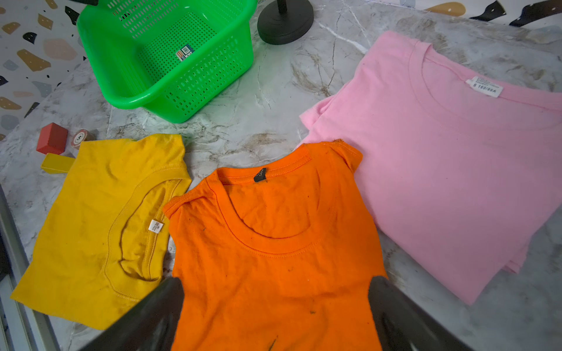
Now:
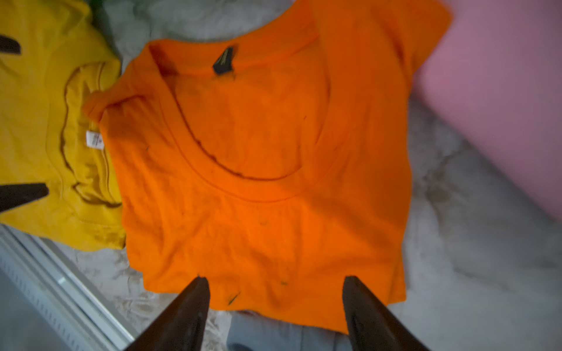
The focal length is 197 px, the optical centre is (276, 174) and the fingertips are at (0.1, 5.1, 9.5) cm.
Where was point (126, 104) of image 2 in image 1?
[194, 202]
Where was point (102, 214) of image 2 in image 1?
[135, 287]
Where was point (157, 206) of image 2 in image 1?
[205, 273]
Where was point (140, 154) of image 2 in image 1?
[199, 233]
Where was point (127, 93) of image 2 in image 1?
[198, 195]
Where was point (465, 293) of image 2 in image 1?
out of view
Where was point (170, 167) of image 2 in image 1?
[219, 240]
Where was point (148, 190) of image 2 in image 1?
[200, 260]
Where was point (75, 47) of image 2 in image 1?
[170, 170]
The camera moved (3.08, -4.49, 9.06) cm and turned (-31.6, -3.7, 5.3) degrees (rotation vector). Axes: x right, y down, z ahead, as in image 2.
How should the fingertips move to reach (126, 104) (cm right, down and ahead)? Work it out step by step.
Match in image 1: (194, 202)
Lens distortion: small
Corrected for the turn = (194, 202) rotated by (31.6, 3.7, -5.3) degrees = (202, 97)
Parallax in x = 202 - 126 = 76 px
Pixels from centre = 202 - 276 = -74 px
Depth = (focal length × move right - pixels from centre × move ahead) / parallax = (197 × 3.08 - (-74) × 9.06) / 76 = (606.76 - (-670.44)) / 76 = 1277.2 / 76 = 16.8 cm
Right of the camera ≈ -12.8 cm
Down from the camera ≈ -5.6 cm
From the fingertips = (right, down, depth) - fingertips = (-12.8, -5.6, 16.8) - (0.1, 5.1, 9.5) = (-12.9, -10.7, 7.3) cm
Between the fingers? no
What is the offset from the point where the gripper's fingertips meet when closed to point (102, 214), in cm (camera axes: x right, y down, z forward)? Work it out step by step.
Match in image 1: (135, 287)
Lens distortion: small
Corrected for the turn = (135, 287) rotated by (31.6, 3.7, -5.3) degrees = (176, 176)
Parallax in x = 176 - 102 = 74 px
Pixels from centre = 176 - 276 = -100 px
Depth = (focal length × move right - pixels from centre × move ahead) / parallax = (197 × 3.08 - (-100) × 9.06) / 74 = (606.76 - (-906)) / 74 = 1512.76 / 74 = 20.4 cm
Right of the camera ≈ -18.1 cm
Down from the camera ≈ 3.9 cm
From the fingertips = (right, down, depth) - fingertips = (-18.1, 3.9, 20.4) - (0.1, 5.1, 9.5) = (-18.2, -1.2, 10.9) cm
Between the fingers? no
